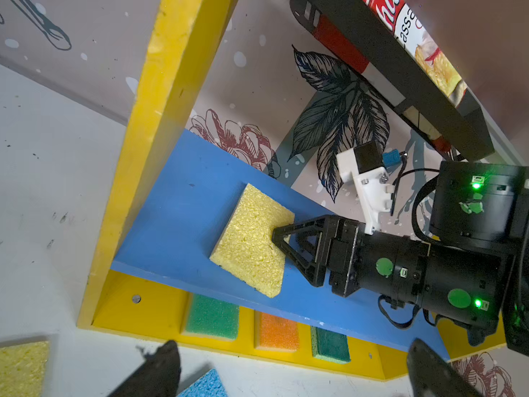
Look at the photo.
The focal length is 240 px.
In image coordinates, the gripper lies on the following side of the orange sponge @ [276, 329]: right.
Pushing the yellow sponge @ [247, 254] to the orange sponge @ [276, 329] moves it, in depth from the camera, farther
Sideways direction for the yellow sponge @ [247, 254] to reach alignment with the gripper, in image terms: right.
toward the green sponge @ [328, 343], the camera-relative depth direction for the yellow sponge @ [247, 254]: farther
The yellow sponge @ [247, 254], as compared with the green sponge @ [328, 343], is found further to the left in the image.
